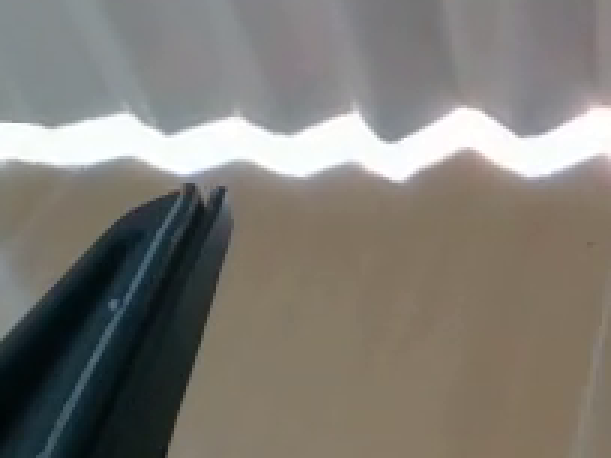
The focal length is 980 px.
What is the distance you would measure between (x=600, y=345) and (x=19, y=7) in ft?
3.033

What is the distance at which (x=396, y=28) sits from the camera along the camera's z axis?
4.024 ft

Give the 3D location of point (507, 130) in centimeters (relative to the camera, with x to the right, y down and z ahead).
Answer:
(26.1, -12.9, 125.6)

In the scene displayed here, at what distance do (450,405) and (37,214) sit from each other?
0.728m

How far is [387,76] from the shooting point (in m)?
1.270

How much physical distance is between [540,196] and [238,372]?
412mm

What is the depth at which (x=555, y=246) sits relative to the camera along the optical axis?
3.641ft

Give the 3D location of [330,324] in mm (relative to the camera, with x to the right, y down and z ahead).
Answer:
(32, 110, 1143)

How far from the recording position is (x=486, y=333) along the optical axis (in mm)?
1052

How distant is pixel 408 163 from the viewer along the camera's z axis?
129.8 cm

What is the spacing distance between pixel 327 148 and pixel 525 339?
45.9 centimetres

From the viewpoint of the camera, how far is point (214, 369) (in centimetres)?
115.0

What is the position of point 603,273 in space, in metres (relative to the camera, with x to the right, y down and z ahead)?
(0.329, 0.049, 1.056)

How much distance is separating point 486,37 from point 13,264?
0.701m

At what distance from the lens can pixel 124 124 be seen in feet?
5.037

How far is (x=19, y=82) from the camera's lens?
1555mm

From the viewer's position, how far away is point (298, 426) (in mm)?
1051
